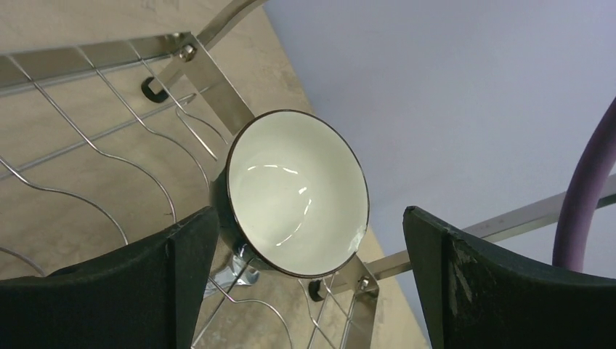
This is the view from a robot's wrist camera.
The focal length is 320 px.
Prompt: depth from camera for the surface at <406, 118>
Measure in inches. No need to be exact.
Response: about 20 inches

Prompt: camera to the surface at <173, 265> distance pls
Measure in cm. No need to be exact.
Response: about 10 centimeters

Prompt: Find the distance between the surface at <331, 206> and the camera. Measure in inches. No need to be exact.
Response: about 9 inches

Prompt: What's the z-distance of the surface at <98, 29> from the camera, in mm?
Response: about 265 millimeters

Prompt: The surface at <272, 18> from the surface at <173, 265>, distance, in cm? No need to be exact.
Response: about 58 centimeters

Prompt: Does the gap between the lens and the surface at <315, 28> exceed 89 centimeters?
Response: no

